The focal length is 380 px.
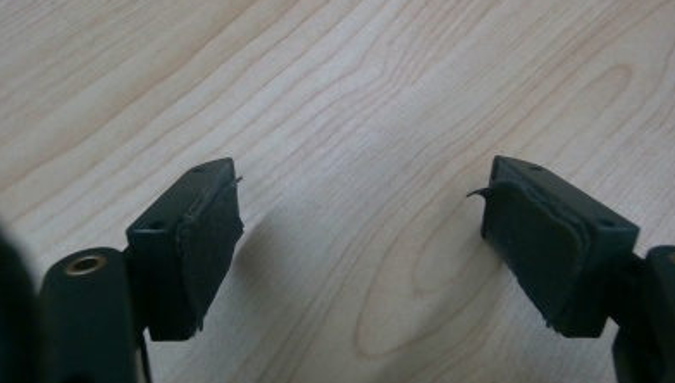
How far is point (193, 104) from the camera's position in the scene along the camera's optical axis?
0.13 meters

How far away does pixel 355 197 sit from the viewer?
0.369 feet

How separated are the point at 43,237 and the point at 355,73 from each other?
0.369 ft

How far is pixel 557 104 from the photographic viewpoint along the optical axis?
0.397ft

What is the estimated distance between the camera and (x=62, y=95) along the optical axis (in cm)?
13.5

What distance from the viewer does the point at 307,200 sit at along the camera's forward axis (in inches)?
4.44

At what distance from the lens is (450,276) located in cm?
10.1

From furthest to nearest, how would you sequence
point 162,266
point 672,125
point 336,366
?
1. point 672,125
2. point 336,366
3. point 162,266

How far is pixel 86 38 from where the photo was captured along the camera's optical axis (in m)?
0.14

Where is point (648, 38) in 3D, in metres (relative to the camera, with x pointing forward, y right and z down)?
(0.129, 0.109, -0.053)

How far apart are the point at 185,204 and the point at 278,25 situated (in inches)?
3.80

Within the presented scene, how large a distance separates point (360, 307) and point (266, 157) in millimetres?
55

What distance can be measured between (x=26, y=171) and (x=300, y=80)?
96 mm

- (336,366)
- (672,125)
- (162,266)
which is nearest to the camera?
(162,266)

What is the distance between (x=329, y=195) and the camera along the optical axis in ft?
0.37

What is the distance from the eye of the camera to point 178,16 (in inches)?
5.78

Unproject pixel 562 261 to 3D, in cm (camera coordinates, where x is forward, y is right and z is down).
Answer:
(6.7, 4.1, 1.3)

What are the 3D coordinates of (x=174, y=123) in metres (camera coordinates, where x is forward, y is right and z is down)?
(0.127, -0.056, -0.023)

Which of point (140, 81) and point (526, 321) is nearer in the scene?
point (526, 321)

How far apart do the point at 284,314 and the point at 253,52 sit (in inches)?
3.68

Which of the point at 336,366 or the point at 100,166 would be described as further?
the point at 100,166

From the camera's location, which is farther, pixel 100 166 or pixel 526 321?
pixel 100 166

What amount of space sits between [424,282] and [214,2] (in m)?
0.13
